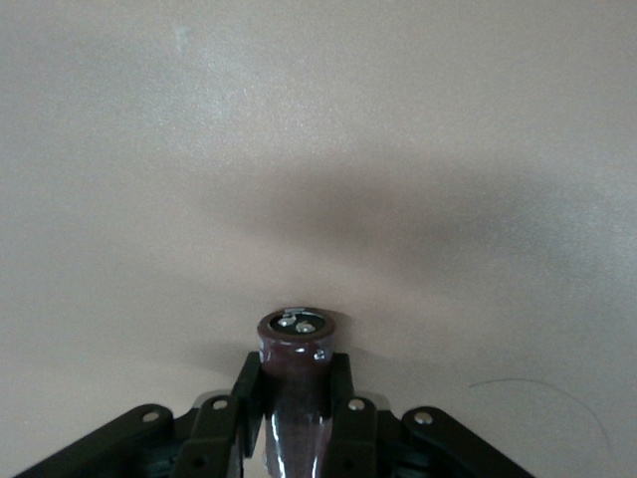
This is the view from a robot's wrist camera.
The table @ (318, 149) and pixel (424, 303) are 3 inches apart.
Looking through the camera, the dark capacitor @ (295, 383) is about 5 inches away.
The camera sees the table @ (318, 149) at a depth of 6 inches.
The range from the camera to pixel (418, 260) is 6 inches.
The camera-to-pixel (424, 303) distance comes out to 6 inches.
